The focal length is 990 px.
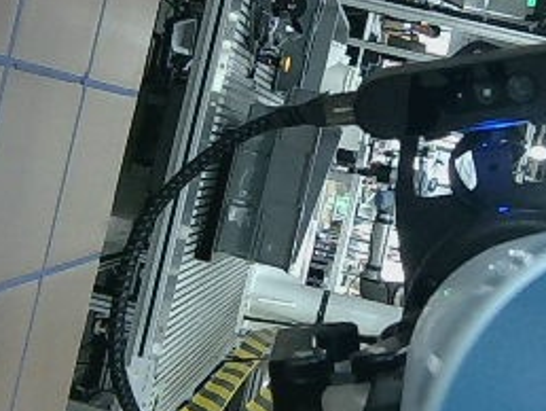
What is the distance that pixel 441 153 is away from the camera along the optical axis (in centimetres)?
37.7

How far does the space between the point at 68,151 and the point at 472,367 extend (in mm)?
1048

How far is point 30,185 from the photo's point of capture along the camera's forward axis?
1.11m

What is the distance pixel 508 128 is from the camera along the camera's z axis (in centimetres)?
32.9

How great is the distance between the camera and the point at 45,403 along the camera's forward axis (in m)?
1.33

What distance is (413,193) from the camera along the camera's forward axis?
332 millimetres

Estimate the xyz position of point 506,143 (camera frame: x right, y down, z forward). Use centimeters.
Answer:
(7.8, -2.1, 32.5)

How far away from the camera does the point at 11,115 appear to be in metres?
1.02

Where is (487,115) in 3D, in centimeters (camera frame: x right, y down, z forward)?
(7.0, -2.9, 31.6)

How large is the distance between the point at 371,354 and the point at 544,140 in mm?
154

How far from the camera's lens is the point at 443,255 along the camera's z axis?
29.8cm

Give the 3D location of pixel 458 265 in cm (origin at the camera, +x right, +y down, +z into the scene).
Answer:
(5.5, 1.8, 29.3)

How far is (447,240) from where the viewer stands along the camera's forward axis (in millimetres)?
301

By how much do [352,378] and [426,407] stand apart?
4.08 inches

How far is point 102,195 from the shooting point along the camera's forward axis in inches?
53.65
